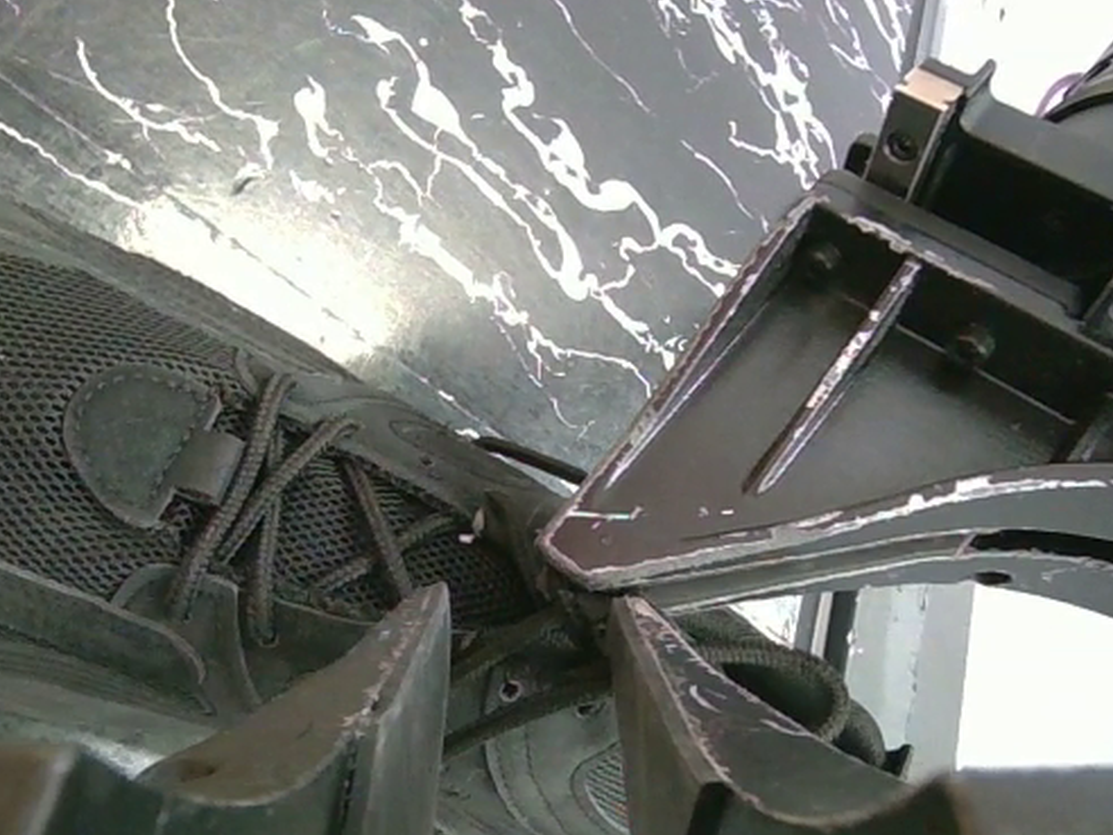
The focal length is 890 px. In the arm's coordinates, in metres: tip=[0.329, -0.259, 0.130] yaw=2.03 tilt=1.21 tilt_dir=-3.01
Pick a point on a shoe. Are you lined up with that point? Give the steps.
Shoe: at (114, 503)
Where the gripper would land, going straight down: (476, 621)
Offset right in the picture ≈ -0.059 m
Offset up in the picture ≈ 0.017 m
Picture right, in the arm's axes = (cos(yaw), sin(yaw)) = (cos(2.03), sin(2.03)) = (-0.443, 0.896)
Picture up, in the arm's axes = (-sin(yaw), cos(yaw)) = (-0.896, -0.443)
Move = offset right × picture right + offset up × picture up = -0.059 × (-0.443, 0.896) + 0.017 × (-0.896, -0.443) = (0.011, -0.060) m
Target = tip + move = (0.329, -0.259) + (0.011, -0.060) = (0.340, -0.319) m
Distance to move = √(0.011² + (-0.060)²) = 0.061 m
Lined up (within 0.02 m)? 0.061 ≥ 0.02, so no
